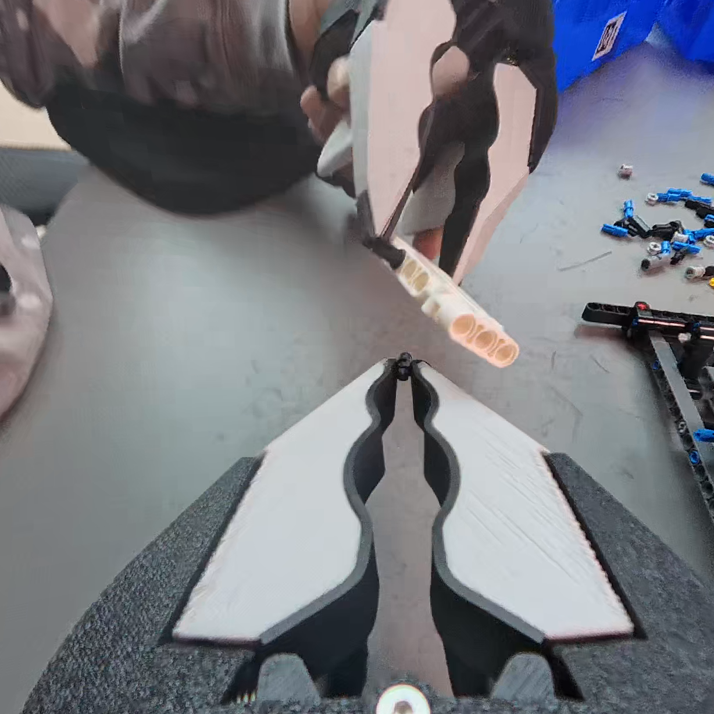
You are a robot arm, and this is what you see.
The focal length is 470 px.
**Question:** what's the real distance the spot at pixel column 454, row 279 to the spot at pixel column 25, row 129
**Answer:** Somewhere around 1785 mm.

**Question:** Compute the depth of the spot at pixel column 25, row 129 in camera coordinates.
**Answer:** Roughly 1541 mm from the viewpoint.

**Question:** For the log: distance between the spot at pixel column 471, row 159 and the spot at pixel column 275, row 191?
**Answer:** Straight line: 176 mm.

